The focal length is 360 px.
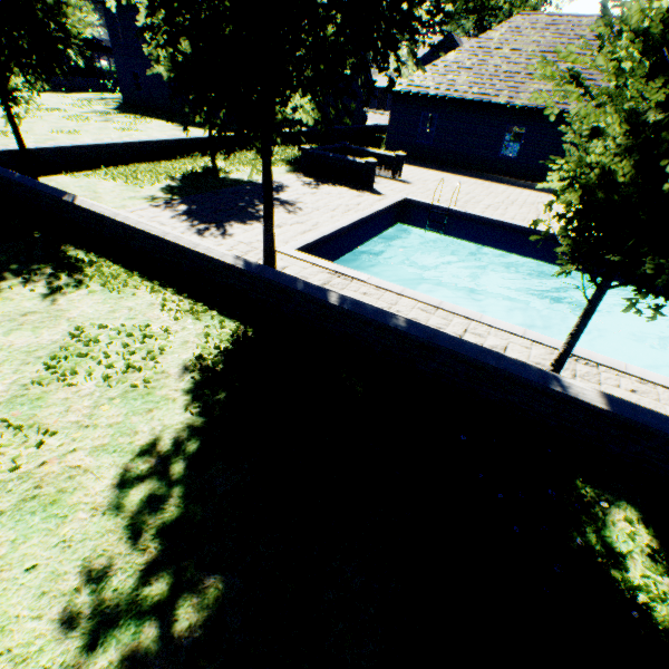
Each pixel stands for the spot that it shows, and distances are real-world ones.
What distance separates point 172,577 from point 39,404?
9.48ft

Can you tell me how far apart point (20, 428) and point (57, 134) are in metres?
20.9

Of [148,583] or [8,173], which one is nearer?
[148,583]

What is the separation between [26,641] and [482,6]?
64.0 metres

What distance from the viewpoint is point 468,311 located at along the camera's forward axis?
7155mm

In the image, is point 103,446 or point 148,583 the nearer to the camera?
point 148,583

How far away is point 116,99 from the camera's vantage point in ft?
115

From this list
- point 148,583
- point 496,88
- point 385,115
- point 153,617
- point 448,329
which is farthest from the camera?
point 385,115

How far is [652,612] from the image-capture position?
3.07 metres

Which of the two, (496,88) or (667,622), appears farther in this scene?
(496,88)

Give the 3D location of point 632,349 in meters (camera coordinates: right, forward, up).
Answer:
(8.62, 10.12, -0.43)

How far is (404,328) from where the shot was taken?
5.09m

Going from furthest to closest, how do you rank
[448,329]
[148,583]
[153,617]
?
[448,329] > [148,583] > [153,617]

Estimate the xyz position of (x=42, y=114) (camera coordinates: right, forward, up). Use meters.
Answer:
(-18.57, 23.28, 14.05)

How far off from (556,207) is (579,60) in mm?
14076

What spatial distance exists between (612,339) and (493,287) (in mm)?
4256

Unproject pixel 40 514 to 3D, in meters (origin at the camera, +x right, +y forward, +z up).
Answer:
(-2.75, 3.39, -1.69)

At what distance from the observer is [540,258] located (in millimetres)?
12794

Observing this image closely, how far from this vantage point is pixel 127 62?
104ft

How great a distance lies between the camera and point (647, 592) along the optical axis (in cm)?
319

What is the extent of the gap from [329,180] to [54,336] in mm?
12990

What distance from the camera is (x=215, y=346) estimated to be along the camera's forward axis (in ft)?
18.2

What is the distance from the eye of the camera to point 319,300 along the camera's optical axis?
5.65 meters
